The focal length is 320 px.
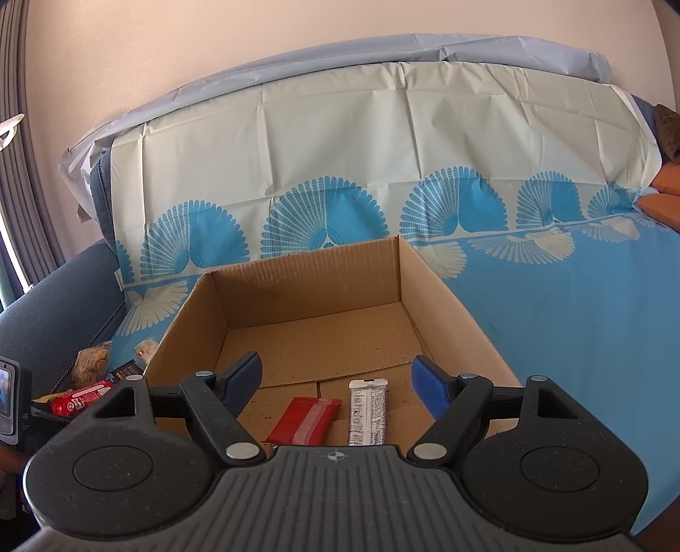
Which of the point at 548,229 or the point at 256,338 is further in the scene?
the point at 548,229

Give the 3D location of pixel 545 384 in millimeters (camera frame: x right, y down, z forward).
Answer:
(65, 31, 80)

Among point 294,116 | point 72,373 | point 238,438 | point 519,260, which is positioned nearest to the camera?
point 238,438

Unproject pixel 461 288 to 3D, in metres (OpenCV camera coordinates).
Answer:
(0.212, 0.006, 0.510)

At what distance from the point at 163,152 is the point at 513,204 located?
0.834m

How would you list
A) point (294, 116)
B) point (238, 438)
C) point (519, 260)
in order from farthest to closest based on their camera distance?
point (294, 116), point (519, 260), point (238, 438)

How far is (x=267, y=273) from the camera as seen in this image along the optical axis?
1.398ft

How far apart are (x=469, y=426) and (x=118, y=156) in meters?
0.850

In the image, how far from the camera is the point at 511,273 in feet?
1.703

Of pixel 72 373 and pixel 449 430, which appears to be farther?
pixel 72 373

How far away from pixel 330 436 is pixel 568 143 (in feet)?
2.968

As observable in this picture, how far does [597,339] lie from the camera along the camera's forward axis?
32.7cm

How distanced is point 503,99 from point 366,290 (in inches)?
24.28

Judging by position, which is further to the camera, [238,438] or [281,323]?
[281,323]

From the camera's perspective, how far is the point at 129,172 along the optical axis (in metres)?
0.603

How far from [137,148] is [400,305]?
2.257 feet

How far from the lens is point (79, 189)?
24.58 inches

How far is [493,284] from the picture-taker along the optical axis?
50.1cm

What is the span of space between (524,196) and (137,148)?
3.114ft

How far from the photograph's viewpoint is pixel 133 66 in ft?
2.036

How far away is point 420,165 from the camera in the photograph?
2.096 ft

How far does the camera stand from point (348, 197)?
657 millimetres

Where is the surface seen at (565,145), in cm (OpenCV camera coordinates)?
(61.8, -37.9, 63.1)
